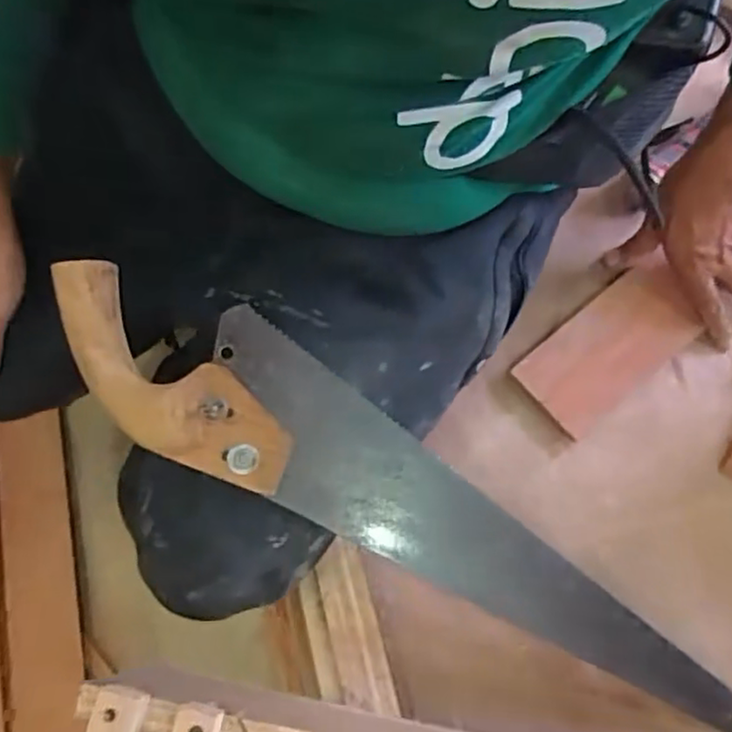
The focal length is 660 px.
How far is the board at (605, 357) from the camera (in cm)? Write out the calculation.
Edge pixels: (539, 405), (679, 287)
Real size ~ 16.5 cm
Size in the image = sqrt((679 - 539)**2 + (405 - 287)**2) = 183 px
Depth = focal length * real size / size in the image = 660 * 16.5 / 183 = 59.5 cm
